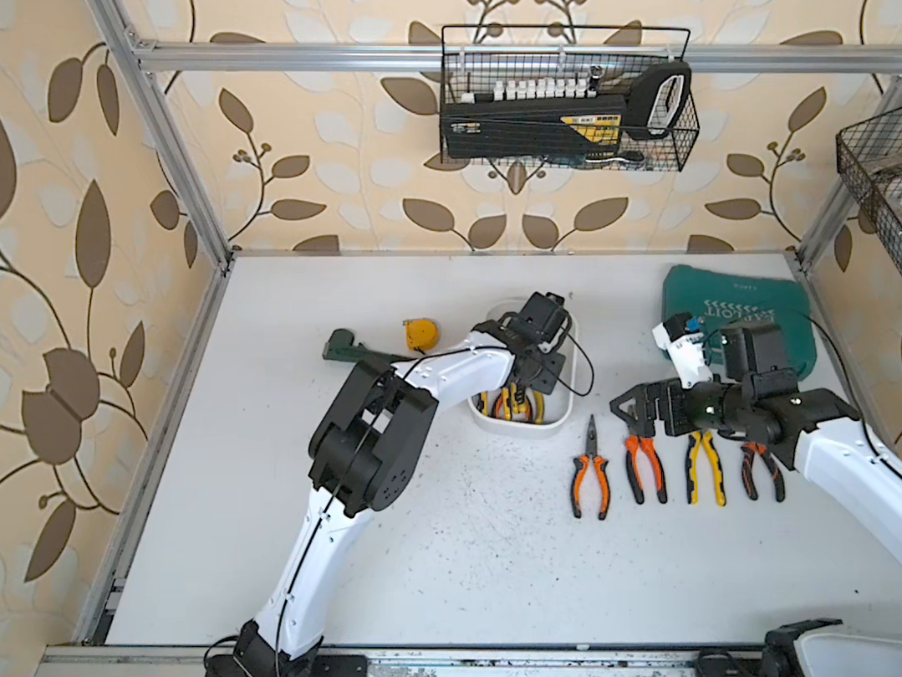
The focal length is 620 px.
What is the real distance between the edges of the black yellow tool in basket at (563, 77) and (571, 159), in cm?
11.2
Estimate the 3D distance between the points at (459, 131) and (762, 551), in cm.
72.9
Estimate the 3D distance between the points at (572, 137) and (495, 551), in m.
0.590
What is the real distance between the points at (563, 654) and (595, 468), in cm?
25.9
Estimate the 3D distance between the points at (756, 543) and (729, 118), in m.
0.673
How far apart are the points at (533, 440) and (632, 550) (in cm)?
21.4
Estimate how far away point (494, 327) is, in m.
0.786
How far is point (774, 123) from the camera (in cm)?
104.1
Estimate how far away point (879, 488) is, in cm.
51.1
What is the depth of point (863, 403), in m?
1.070
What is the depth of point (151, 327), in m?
1.029
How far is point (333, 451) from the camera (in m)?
0.599
